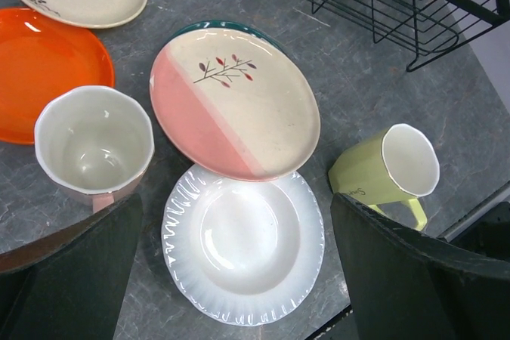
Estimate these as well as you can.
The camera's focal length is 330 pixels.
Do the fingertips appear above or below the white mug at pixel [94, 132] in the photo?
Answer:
Below.
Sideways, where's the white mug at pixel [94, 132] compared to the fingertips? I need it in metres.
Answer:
0.131 meters left.
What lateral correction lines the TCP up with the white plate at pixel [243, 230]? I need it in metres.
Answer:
0.006 meters right.
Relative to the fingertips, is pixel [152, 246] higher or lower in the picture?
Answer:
Lower.
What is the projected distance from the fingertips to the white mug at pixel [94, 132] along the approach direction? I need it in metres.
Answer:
0.129 meters.
